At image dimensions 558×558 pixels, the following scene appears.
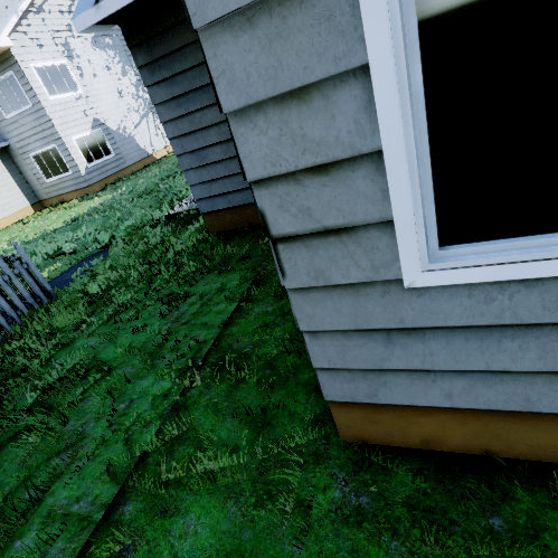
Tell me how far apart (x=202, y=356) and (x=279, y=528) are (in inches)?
71.0

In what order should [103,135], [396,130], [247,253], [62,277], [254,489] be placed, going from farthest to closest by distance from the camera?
[103,135], [62,277], [247,253], [254,489], [396,130]

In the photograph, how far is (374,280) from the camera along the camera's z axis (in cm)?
145

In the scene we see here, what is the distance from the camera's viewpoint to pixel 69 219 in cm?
1291

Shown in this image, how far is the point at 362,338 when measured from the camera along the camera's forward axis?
165cm

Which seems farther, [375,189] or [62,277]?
[62,277]

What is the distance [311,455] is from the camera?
2.21m

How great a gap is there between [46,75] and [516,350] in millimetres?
20173

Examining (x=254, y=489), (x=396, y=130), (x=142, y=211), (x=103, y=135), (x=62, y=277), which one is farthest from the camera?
(x=103, y=135)

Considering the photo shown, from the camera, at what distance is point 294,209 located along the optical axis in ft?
4.56

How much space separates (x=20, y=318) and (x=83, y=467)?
4.76 meters

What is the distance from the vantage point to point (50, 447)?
9.78ft

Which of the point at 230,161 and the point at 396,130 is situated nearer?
the point at 396,130

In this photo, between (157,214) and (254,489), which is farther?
(157,214)

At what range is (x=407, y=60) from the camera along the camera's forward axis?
1.05 meters

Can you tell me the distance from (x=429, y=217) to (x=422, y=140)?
0.27 metres

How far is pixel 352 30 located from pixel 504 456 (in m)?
2.02

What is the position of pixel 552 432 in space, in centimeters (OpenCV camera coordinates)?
(124, 70, 164)

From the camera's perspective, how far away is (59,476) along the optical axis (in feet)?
8.73

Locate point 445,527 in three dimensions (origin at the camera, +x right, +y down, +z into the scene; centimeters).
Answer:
(79, 118, 169)

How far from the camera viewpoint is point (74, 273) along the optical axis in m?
7.14

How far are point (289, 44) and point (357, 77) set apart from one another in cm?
23

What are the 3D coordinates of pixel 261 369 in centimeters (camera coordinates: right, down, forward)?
(-15, 77, 302)
